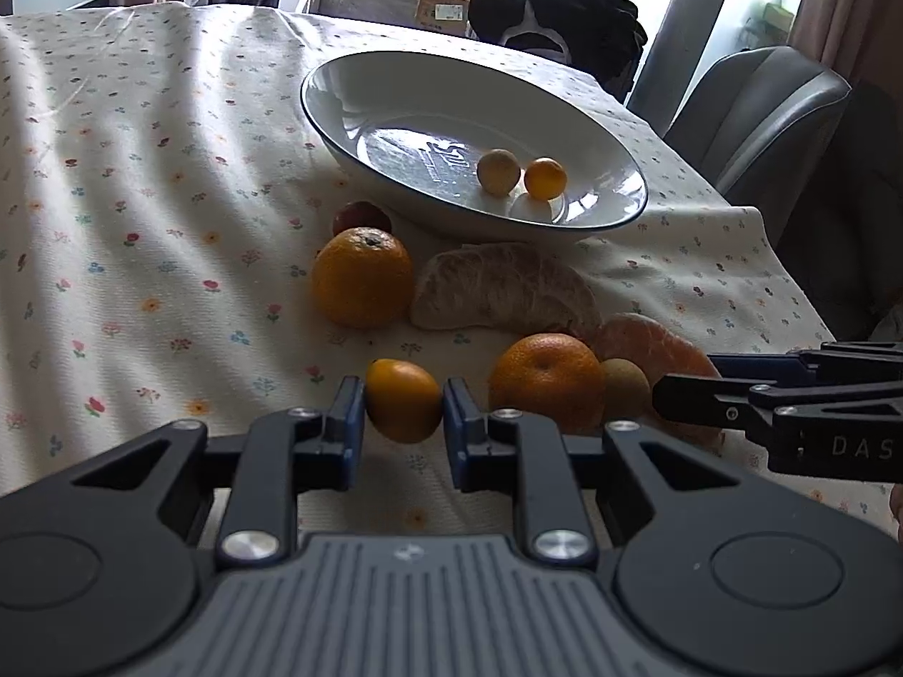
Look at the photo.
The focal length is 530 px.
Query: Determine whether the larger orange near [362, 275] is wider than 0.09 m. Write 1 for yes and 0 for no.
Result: 0
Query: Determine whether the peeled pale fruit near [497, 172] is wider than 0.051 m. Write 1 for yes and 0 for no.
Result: 0
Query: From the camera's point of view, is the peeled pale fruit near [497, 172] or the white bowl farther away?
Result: The white bowl.
